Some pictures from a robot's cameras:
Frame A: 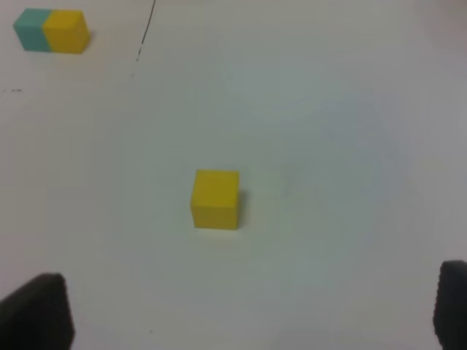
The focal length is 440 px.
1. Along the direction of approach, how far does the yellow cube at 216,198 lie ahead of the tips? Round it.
Still 25 cm.
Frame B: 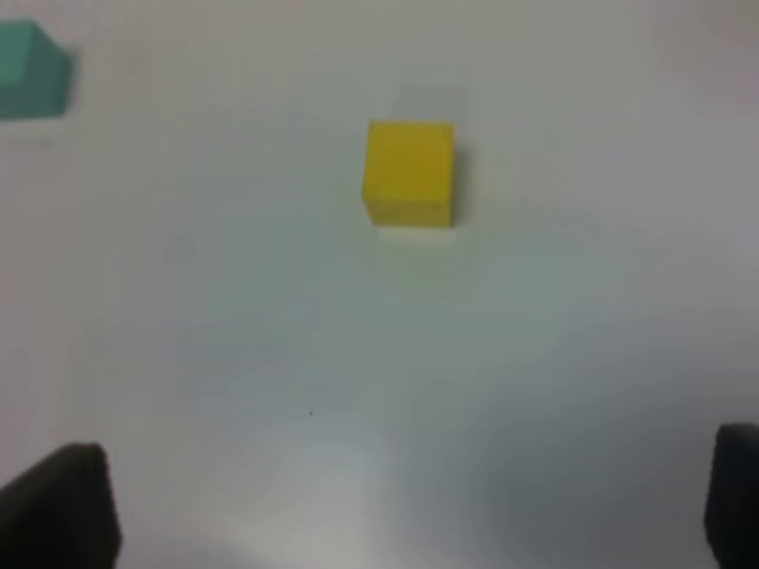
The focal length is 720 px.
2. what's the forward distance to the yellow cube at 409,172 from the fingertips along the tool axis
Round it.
That'd be 22 cm.
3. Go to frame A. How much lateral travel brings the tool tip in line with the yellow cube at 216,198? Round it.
Probably 1 cm to the left.
